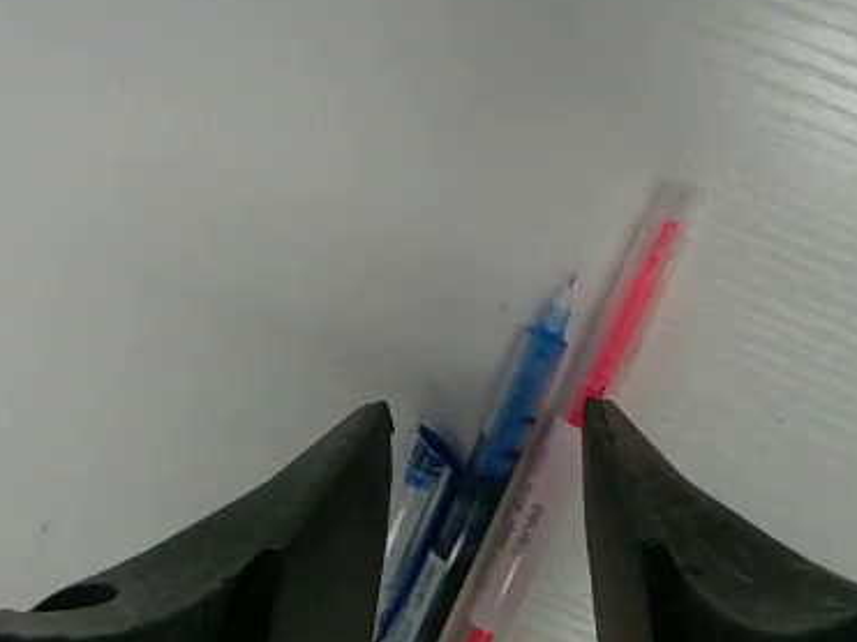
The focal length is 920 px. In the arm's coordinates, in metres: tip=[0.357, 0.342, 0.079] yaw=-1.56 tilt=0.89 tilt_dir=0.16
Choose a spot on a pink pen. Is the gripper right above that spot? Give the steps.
Pink pen: pixel (613, 342)
Where the gripper would land: (530, 396)
Error right in the image ~ 0.018 m
Error up in the image ~ 0.011 m
Image right, in the arm's axes = (cos(yaw), sin(yaw)) = (cos(-1.56), sin(-1.56)) = (0.011, -1.000)
Image up, in the arm's axes = (-sin(yaw), cos(yaw)) = (1.000, 0.011)
Move = error right * image right + error up * image up = 0.018 * (0.011, -1.000) + 0.011 * (1.000, 0.011) = (0.011, -0.018) m
New position = tip + move = (0.357, 0.342) + (0.011, -0.018) = (0.368, 0.324) m
Length of the move = sqrt(0.011**2 + (-0.018)**2) = 0.021 m
Lined up (within 0.02 m)? 0.021 >= 0.02, so no
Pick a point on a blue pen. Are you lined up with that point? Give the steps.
Blue pen: pixel (458, 529)
Where the gripper would land: (530, 396)
Error right in the image ~ -0.015 m
Error up in the image ~ -0.029 m
Image right, in the arm's axes = (cos(yaw), sin(yaw)) = (cos(-1.56), sin(-1.56)) = (0.011, -1.000)
Image up, in the arm's axes = (-sin(yaw), cos(yaw)) = (1.000, 0.011)
Move = error right * image right + error up * image up = -0.015 * (0.011, -1.000) + (-0.029) * (1.000, 0.011) = (-0.029, 0.015) m
New position = tip + move = (0.357, 0.342) + (-0.029, 0.015) = (0.328, 0.357) m
Length of the move = sqrt((-0.029)**2 + 0.015**2) = 0.033 m
Lined up (within 0.02 m)? 0.033 >= 0.02, so no
